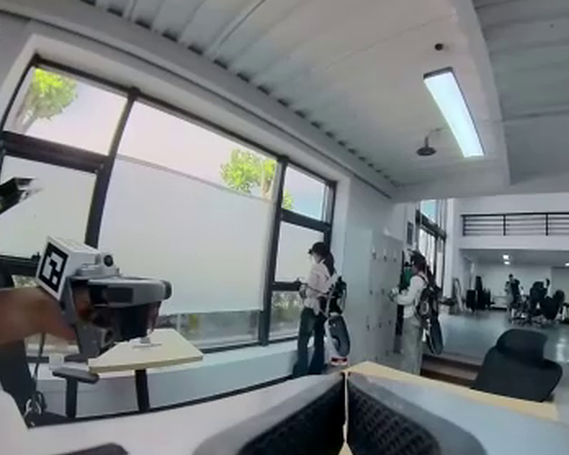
<question>When you look at this picture and think about how far things are from the camera, which would you say is nearer, the surface at (156, 352) or the surface at (407, 310)?</question>
<answer>surface at (156, 352)</answer>
<question>I'd like to know the distance between the surface at (314, 303) and the surface at (342, 177). In metres, please. Roughly is fine. Number only.</question>
<answer>1.7</answer>
<question>Estimate depth: the surface at (406, 103). In metres, please. Roughly is fine. Number only.</question>
<answer>2.0</answer>
<question>Please compute the straight-line distance between the surface at (385, 265) and the surface at (139, 221). In metres, please. Roughly is fine. Number only.</question>
<answer>2.7</answer>
<question>Is distance camera to the surface at (385, 265) smaller than 1 metre? Write 1 for yes and 0 for no.</question>
<answer>0</answer>
<question>Which has the larger depth value, the surface at (314, 303) or the surface at (342, 177)?</question>
<answer>surface at (342, 177)</answer>
<question>distance from camera to the surface at (139, 221)? In metres, please. Roughly is fine. Number only.</question>
<answer>2.1</answer>
<question>The surface at (407, 310) and the surface at (156, 352): distance? In metres, please. Roughly is fine. Number only.</question>
<answer>2.5</answer>
